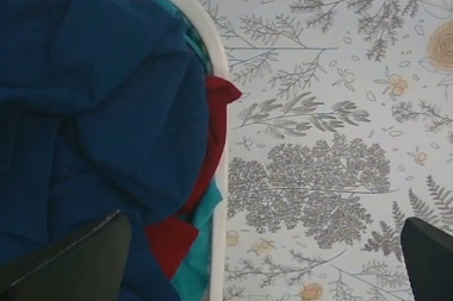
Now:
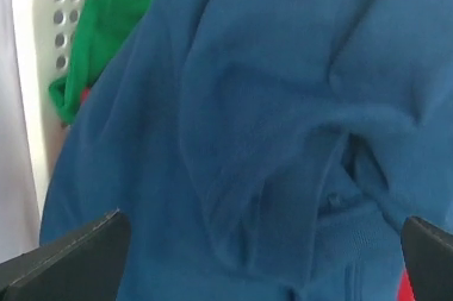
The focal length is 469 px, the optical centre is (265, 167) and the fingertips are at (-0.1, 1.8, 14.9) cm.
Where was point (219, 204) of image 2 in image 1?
out of view
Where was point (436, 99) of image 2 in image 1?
[106, 85]
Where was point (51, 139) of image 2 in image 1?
out of view
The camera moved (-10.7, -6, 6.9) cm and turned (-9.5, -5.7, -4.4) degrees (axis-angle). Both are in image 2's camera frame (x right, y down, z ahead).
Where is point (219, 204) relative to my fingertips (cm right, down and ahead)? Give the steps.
In image 1: out of view, so can't triangulate
Depth by eye: about 15.6 cm
Right of the camera = (x - centre x) * depth / focal length = (219 - 265) * 15.6 / 469 = -1.5 cm
Down from the camera = (y - centre y) * depth / focal length = (204 - 167) * 15.6 / 469 = 1.2 cm
Offset = (right, down, depth) - fingertips = (-1.5, 1.2, 15.6) - (-0.1, 1.8, 14.9) = (-1.4, -0.6, 0.7) cm
Between the fingers? maybe
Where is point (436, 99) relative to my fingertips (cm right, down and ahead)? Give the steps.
In image 1: (106, 85)
Lens distortion: small
Corrected for the turn = (106, 85) rotated by (9.5, 5.7, 4.4) degrees = (160, -5)
Parallax in x = 160 - 436 = -276 px
Pixels from centre = 160 - 265 = -105 px
Depth = (focal length * move right - pixels from centre * move ahead) / parallax = (469 * (-10.7) - (-105) * 6.9) / (-276) = (-5018.3 - (-724.5)) / (-276) = -4293.8 / (-276) = 15.6 cm
Right of the camera = (x - centre x) * depth / focal length = (436 - 265) * 15.6 / 469 = 5.7 cm
Down from the camera = (y - centre y) * depth / focal length = (99 - 167) * 15.6 / 469 = -2.3 cm
Offset = (right, down, depth) - fingertips = (5.7, -2.3, 15.6) - (-0.1, 1.8, 14.9) = (5.8, -4.1, 0.7) cm
Between the fingers? no
